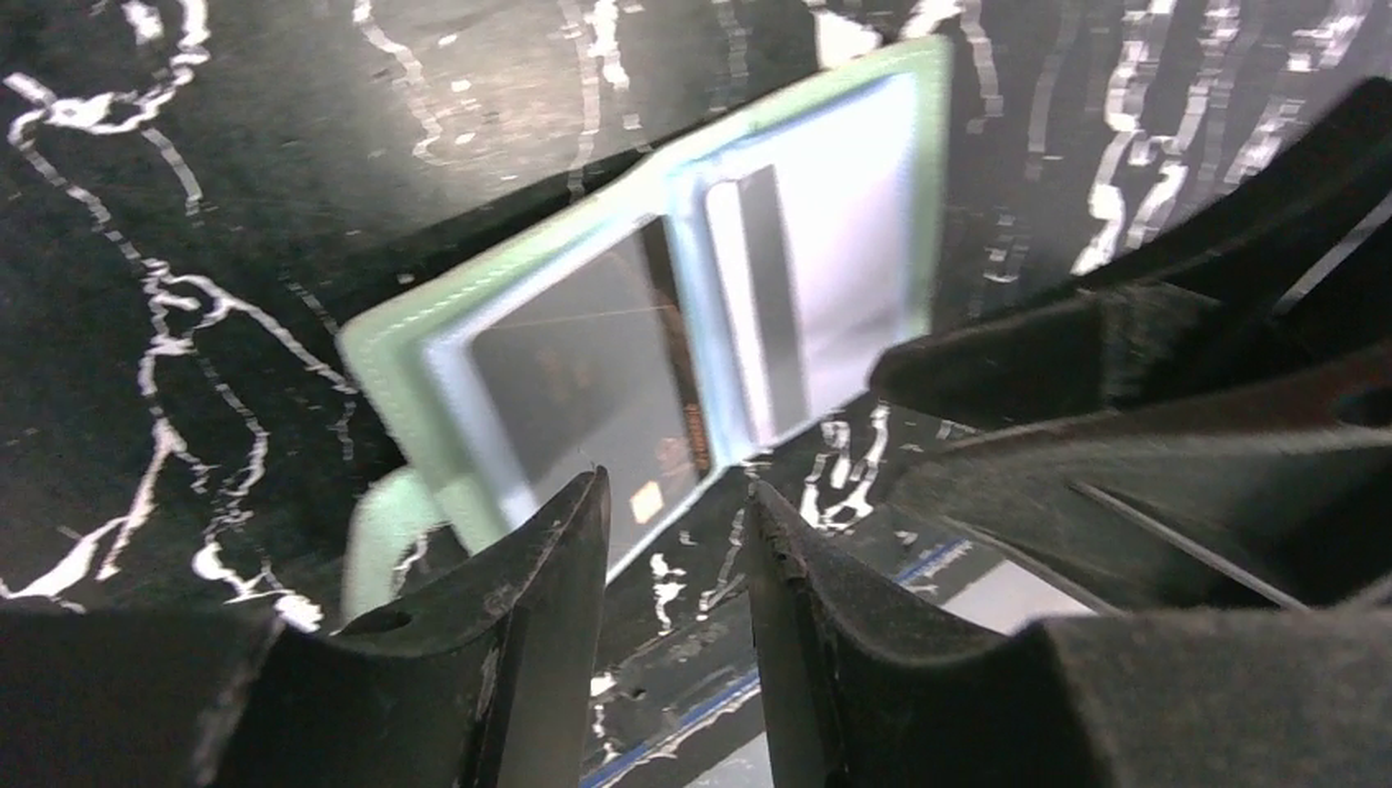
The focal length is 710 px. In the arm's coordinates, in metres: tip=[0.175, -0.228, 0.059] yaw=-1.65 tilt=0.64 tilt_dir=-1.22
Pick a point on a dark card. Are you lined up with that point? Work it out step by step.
Dark card: pixel (573, 370)
Spot straight below the gripper: (608, 420)
Gap right in the picture: about -0.007 m
Gap up in the picture: about 0.017 m
Picture right, in the arm's axes = (cos(yaw), sin(yaw)) = (cos(-1.65), sin(-1.65)) = (-0.079, -0.997)
Picture up, in the arm's axes = (-sin(yaw), cos(yaw)) = (0.997, -0.079)
Move = gap right * picture right + gap up * picture up = -0.007 * (-0.079, -0.997) + 0.017 * (0.997, -0.079) = (0.018, 0.006) m
Target = tip + move = (0.175, -0.228) + (0.018, 0.006) = (0.193, -0.222) m
Length of the move = sqrt(0.018^2 + 0.006^2) = 0.019 m
Lined up (within 0.02 m)? 0.019 < 0.02, so yes
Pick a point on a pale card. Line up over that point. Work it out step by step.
Pale card: pixel (813, 271)
Spot straight below the gripper: (608, 420)
Gap right in the picture: about 0.063 m
Gap up in the picture: about 0.021 m
Picture right, in the arm's axes = (cos(yaw), sin(yaw)) = (cos(-1.65), sin(-1.65)) = (-0.079, -0.997)
Picture up, in the arm's axes = (-sin(yaw), cos(yaw)) = (0.997, -0.079)
Move = gap right * picture right + gap up * picture up = 0.063 * (-0.079, -0.997) + 0.021 * (0.997, -0.079) = (0.016, -0.064) m
Target = tip + move = (0.175, -0.228) + (0.016, -0.064) = (0.191, -0.292) m
Length of the move = sqrt(0.016^2 + (-0.064)^2) = 0.066 m
Lined up to begin with (within 0.02 m)? 0.066 >= 0.02, so no
